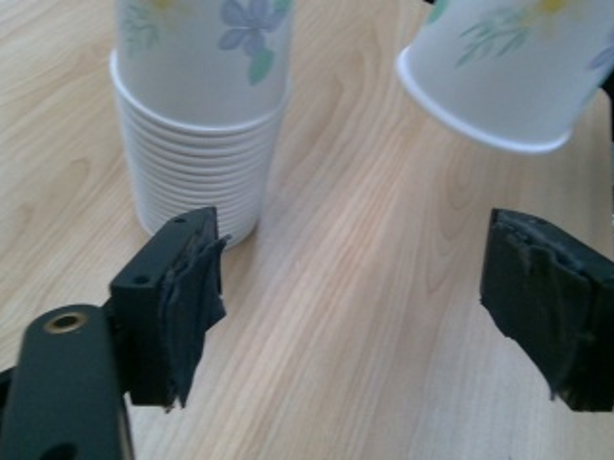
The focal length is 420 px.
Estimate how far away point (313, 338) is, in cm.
22.1
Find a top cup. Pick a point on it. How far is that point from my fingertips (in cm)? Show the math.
Where the fingertips would meet: pixel (346, 257), depth ≈ 11.4 cm
Top cup: pixel (202, 56), depth ≈ 13.5 cm
Forward = object depth − fingertip depth = 13.5 − 11.4 = 2.1 cm
Right of the fingertips ≈ -4.5 cm
Down from the fingertips ≈ -6.4 cm
Distance = √(forward² + right² + down²) = √(2.1² + (-4.5)² + (-6.4)²) = 8.1 cm
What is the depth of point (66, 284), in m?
0.21
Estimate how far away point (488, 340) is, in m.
0.24
